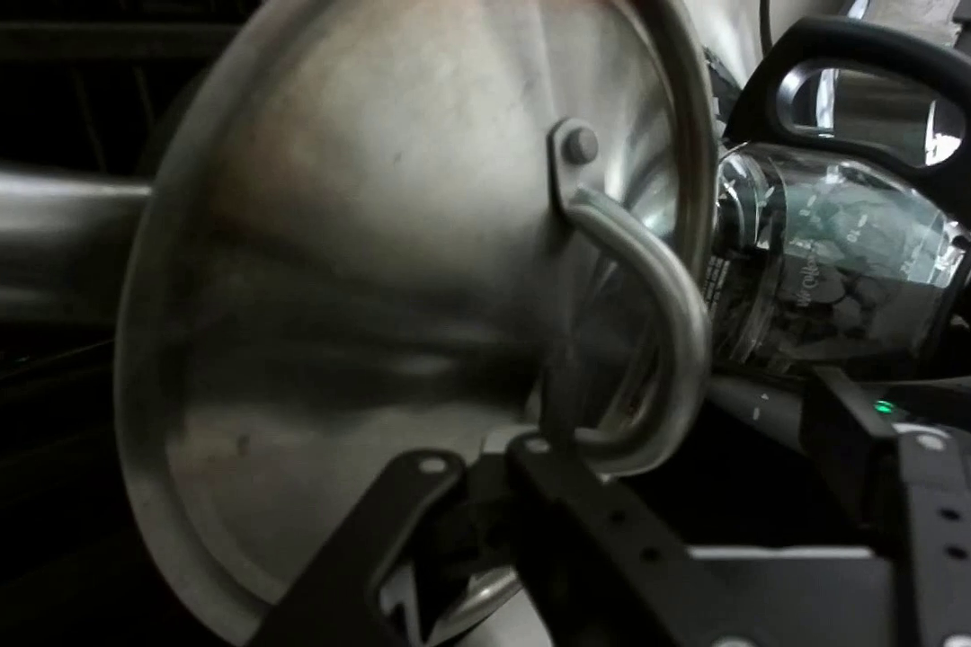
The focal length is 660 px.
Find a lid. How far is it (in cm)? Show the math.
Location: (361, 286)
Edges: (120, 321), (705, 321)
Span in the image = 705 - 120 = 585 px
True span ≈ 10.6 cm
Depth = focal length × true span / span in the image = 660 × 10.6 / 585 = 12.0 cm
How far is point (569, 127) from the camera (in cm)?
15.8
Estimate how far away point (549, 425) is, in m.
0.13
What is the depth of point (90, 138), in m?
0.21
